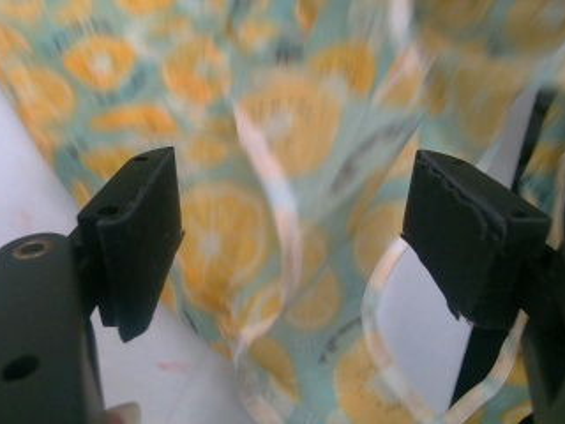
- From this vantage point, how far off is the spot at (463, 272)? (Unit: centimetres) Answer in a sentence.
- Its depth is about 9.0 cm.
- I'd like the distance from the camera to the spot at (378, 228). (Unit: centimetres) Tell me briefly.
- About 21.8 cm from the camera.
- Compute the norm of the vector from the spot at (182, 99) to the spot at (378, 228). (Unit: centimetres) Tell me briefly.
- Around 13.9 cm, point to point.
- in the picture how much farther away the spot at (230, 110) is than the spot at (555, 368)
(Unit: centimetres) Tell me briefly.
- Roughly 16.3 cm.
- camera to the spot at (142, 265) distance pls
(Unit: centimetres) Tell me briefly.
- 8.5 cm.
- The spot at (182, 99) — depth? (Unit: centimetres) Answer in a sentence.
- I'd say 23.1 cm.
